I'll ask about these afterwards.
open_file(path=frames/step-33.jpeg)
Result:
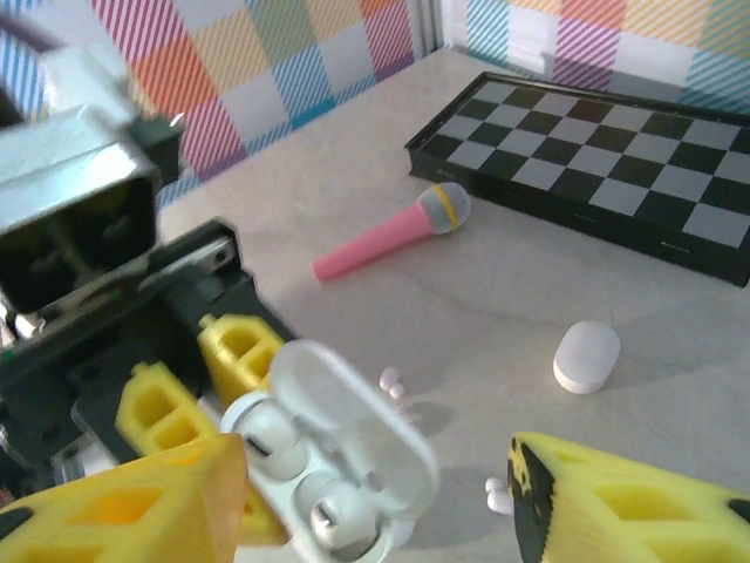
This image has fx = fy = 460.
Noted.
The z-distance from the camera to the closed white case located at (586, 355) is 13.9 in.
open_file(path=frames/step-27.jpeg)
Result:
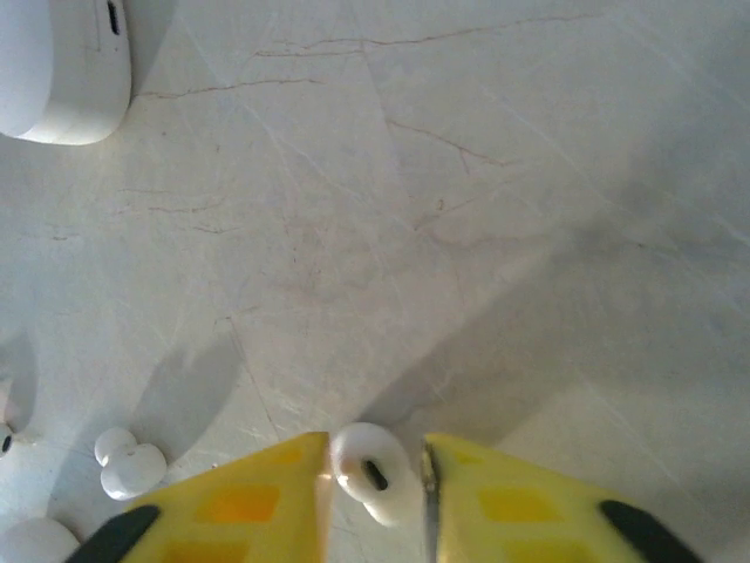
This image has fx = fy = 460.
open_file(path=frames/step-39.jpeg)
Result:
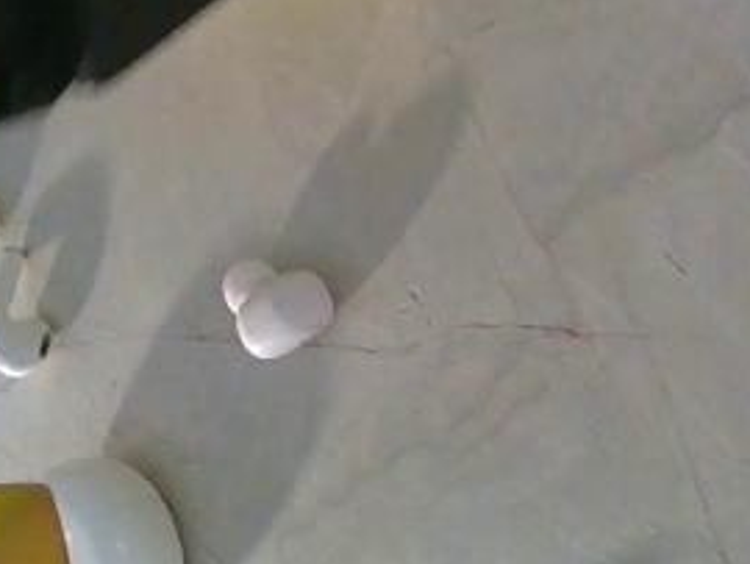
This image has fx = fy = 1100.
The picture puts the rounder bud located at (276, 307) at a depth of 8.5 in.
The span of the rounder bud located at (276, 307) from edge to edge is 0.8 in.
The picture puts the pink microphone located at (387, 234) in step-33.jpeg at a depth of 18.8 in.
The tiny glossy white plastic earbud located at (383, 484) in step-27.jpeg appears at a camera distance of 4.0 in.
